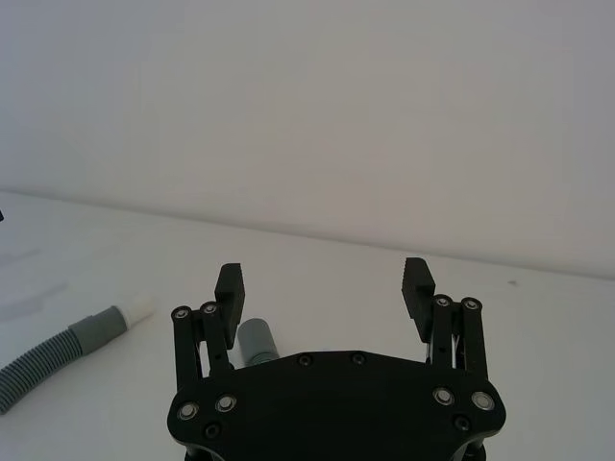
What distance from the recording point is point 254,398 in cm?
10.7

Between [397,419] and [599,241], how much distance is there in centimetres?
45.1

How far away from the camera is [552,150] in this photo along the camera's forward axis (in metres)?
0.385

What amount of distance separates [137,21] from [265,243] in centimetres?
28.9

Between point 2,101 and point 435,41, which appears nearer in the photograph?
point 435,41

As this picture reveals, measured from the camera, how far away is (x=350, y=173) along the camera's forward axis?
443mm

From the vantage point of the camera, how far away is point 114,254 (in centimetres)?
43.4

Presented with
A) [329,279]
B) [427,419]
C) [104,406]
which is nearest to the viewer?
[427,419]

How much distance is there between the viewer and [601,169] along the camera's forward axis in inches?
15.13

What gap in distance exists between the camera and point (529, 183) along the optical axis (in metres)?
0.408

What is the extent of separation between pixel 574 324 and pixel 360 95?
318mm

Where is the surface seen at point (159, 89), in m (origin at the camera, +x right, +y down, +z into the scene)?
(-0.178, -0.167, 0.445)

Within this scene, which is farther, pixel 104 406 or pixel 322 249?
pixel 322 249

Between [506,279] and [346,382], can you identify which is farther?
[506,279]

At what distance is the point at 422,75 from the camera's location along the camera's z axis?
37.3 cm

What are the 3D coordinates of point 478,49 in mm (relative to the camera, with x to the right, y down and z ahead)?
(159, -171, 353)

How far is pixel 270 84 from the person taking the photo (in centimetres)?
41.5

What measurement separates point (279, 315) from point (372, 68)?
10.42 inches

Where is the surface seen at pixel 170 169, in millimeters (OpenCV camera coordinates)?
(-183, -80, 496)

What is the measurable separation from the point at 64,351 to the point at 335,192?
1.028 feet

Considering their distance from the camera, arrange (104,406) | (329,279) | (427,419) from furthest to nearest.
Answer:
1. (329,279)
2. (104,406)
3. (427,419)

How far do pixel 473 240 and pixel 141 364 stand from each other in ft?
1.252

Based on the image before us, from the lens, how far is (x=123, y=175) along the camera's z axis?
0.515 m
